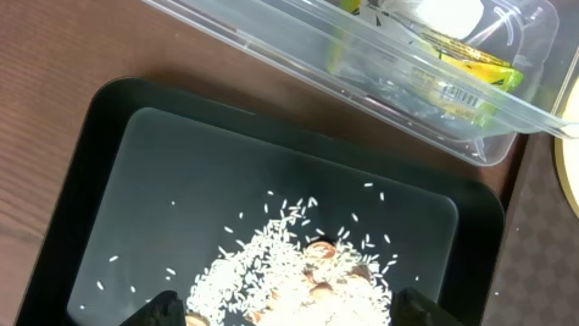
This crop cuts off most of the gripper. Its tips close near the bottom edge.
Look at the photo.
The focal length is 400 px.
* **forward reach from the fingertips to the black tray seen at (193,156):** 7.3 inches
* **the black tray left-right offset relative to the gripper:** 2.5 inches to the left
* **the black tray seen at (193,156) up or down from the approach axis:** down
